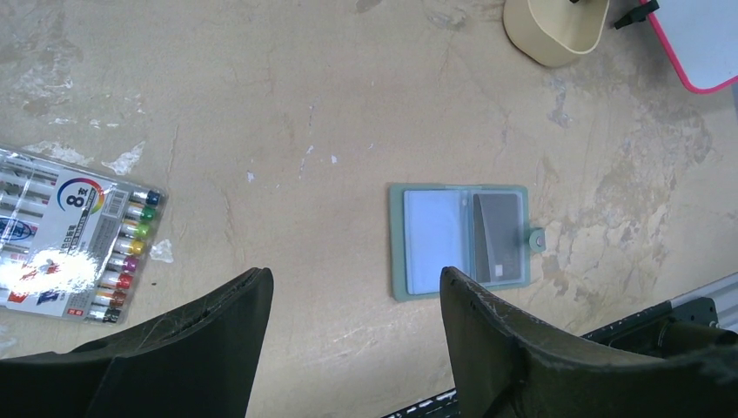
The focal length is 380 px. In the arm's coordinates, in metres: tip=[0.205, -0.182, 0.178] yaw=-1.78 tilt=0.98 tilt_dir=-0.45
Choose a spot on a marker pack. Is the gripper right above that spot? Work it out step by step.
Marker pack: at (80, 215)
Going straight down, the gripper lands at: (292, 263)
Error right in the image ≈ -0.142 m
Error up in the image ≈ 0.031 m
Image right, in the arm's axes = (cos(yaw), sin(yaw)) = (cos(-1.78), sin(-1.78)) = (-0.208, -0.978)
Image up, in the arm's axes = (-sin(yaw), cos(yaw)) = (0.978, -0.208)
Move = error right × image right + error up × image up = -0.142 × (-0.208, -0.978) + 0.031 × (0.978, -0.208) = (0.060, 0.132) m
New position = tip + move = (0.205, -0.182) + (0.060, 0.132) = (0.265, -0.050) m
Distance to move = √(0.060² + 0.132²) = 0.145 m
Lined up (within 0.02 m)? 0.145 ≥ 0.02, so no
